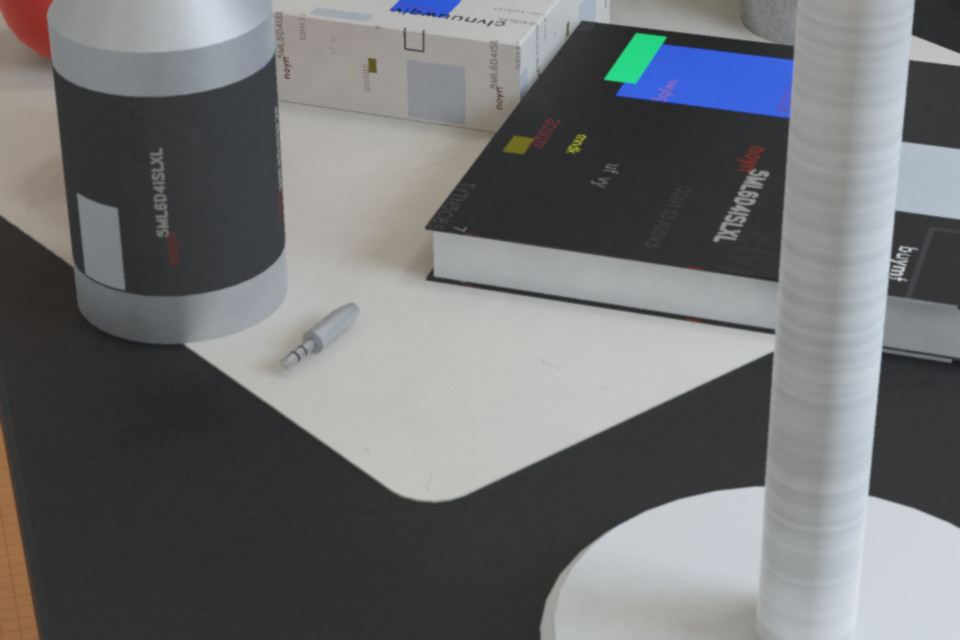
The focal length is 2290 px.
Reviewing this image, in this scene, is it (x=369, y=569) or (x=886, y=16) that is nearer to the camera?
(x=886, y=16)

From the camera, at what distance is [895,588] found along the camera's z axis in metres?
0.51

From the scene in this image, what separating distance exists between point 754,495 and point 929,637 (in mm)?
63

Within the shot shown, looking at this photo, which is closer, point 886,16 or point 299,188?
point 886,16

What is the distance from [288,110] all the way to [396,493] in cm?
23.1

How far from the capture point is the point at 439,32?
73.9 centimetres

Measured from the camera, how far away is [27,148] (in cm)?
74.1

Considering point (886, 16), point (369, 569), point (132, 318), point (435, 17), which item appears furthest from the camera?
point (435, 17)

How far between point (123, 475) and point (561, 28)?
0.27 m

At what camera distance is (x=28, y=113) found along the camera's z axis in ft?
2.51

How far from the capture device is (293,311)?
648 mm

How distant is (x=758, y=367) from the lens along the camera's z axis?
62.1 cm

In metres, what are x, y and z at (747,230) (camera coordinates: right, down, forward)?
(0.076, -0.025, 0.651)

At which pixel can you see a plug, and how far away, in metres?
[322,334], 0.625 metres

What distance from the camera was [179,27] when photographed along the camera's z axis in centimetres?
59.1

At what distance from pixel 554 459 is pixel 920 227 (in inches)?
5.57

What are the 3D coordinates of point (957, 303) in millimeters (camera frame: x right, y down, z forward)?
(128, -4, 614)

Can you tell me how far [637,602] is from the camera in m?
0.51
